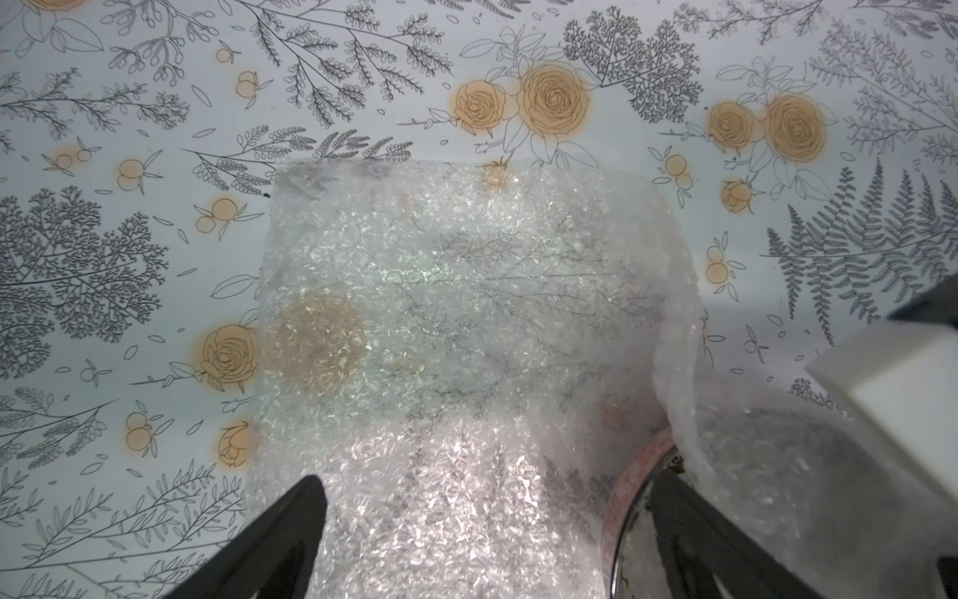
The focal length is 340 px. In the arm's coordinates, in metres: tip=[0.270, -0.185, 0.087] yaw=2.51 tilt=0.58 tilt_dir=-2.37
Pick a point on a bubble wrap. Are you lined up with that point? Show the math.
Bubble wrap: at (477, 302)
Going straight down, the gripper lands at: (468, 421)
Offset right in the image ≈ 0.004 m
Offset up in the image ≈ 0.056 m
Image right, in the arm's axes = (cos(yaw), sin(yaw)) = (cos(2.51), sin(2.51)) = (-0.807, 0.590)
Image up, in the arm's axes = (-sin(yaw), cos(yaw)) = (-0.590, -0.807)
Move = offset right × image right + offset up × image up = 0.004 × (-0.807, 0.590) + 0.056 × (-0.590, -0.807) = (-0.036, -0.043) m
Target = tip + move = (0.270, -0.185) + (-0.036, -0.043) = (0.234, -0.228) m
Distance to move = √((-0.036)² + (-0.043)²) = 0.056 m
Lined up (within 0.02 m)? 0.056 ≥ 0.02, so no
